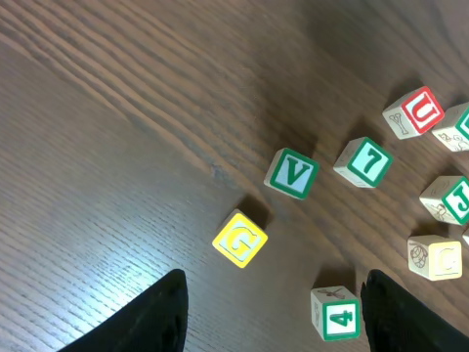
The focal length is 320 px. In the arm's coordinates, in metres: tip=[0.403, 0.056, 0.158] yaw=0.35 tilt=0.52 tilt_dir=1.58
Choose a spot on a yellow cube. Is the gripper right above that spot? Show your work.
Yellow cube: pixel (241, 239)
Spot straight below the gripper: (235, 229)
Gap right in the image ≈ 0.005 m
Gap up in the image ≈ -0.007 m
Image right, in the arm's axes = (cos(yaw), sin(yaw)) = (cos(0.35), sin(0.35)) = (0.939, 0.343)
Image up, in the arm's axes = (-sin(yaw), cos(yaw)) = (-0.343, 0.939)
Move = gap right × image right + gap up × image up = 0.005 × (0.939, 0.343) + (-0.007) × (-0.343, 0.939) = (0.007, -0.005) m
New position = tip + move = (0.403, 0.056) + (0.007, -0.005) = (0.410, 0.051) m
Length of the move = √(0.007² + (-0.005)²) = 0.009 m
Lined up (within 0.02 m)? 0.009 < 0.02, so yes
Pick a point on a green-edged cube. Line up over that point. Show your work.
Green-edged cube: pixel (364, 161)
Spot straight below the gripper: (235, 229)
Gap right in the image ≈ 0.099 m
Gap up in the image ≈ 0.050 m
Image right, in the arm's axes = (cos(yaw), sin(yaw)) = (cos(0.35), sin(0.35)) = (0.939, 0.343)
Image up, in the arm's axes = (-sin(yaw), cos(yaw)) = (-0.343, 0.939)
Move = gap right × image right + gap up × image up = 0.099 × (0.939, 0.343) + 0.050 × (-0.343, 0.939) = (0.076, 0.081) m
New position = tip + move = (0.403, 0.056) + (0.076, 0.081) = (0.479, 0.137) m
Length of the move = √(0.076² + 0.081²) = 0.111 m
Already lined up (within 0.02 m)? 0.111 ≥ 0.02, so no
